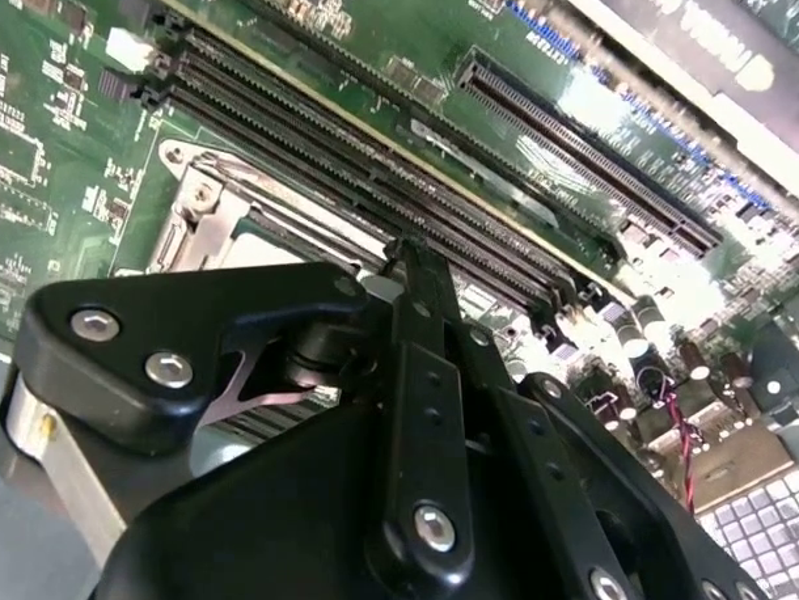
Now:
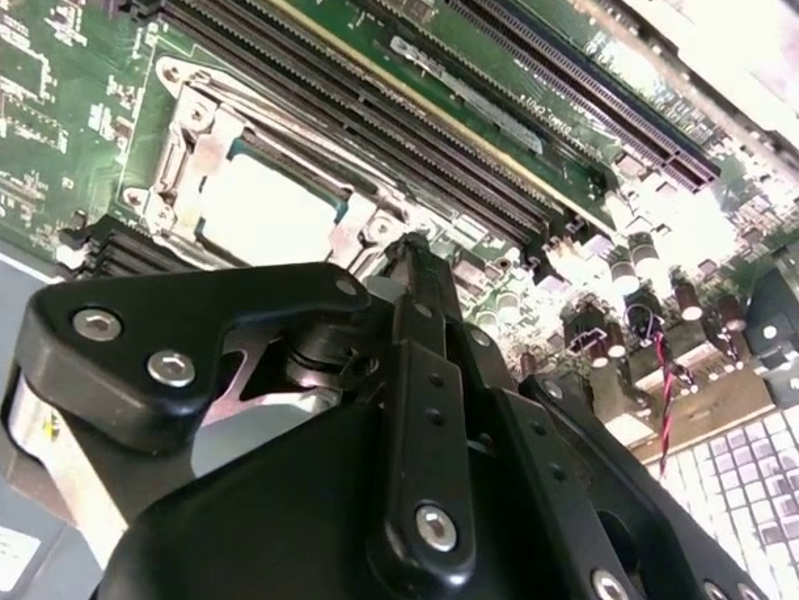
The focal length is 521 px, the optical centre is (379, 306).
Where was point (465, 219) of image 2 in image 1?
[473, 289]
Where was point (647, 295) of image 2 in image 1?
[653, 356]
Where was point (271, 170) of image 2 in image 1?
[277, 248]
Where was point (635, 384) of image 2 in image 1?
[648, 445]
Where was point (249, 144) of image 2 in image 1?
[255, 223]
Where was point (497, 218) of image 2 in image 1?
[505, 287]
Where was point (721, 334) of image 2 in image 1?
[725, 391]
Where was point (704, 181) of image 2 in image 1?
[708, 247]
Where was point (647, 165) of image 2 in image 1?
[650, 233]
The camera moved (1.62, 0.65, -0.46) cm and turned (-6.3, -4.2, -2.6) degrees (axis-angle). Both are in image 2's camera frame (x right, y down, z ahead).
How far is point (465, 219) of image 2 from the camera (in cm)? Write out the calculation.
Same point in image 1: (473, 289)
Lens distortion: small
Without the rotation = (473, 289) rotated by (6.3, 4.2, 2.6) degrees = (516, 236)
Shift in x = 516 − 465 = 51 px
Pixels from centre = 516 − 379 = 137 px
Depth = (focal length × move right − pixels from centre × move ahead) ÷ shift = (521 × 1.62 − 137 × (-0.46)) ÷ 51 = (844.02 − (-63.02)) ÷ 51 = 907.04 ÷ 51 = 17.8 cm
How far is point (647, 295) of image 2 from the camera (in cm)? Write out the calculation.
Same point in image 1: (653, 356)
Lens distortion: small
Without the rotation = (653, 356) rotated by (6.3, 4.2, 2.6) degrees = (701, 313)
Shift in x = 701 − 647 = 54 px
Pixels from centre = 701 − 379 = 322 px
Depth = (focal length × move right − pixels from centre × move ahead) ÷ shift = (521 × 1.62 − 322 × (-0.46)) ÷ 54 = (844.02 − (-148.12)) ÷ 54 = 992.14 ÷ 54 = 18.4 cm
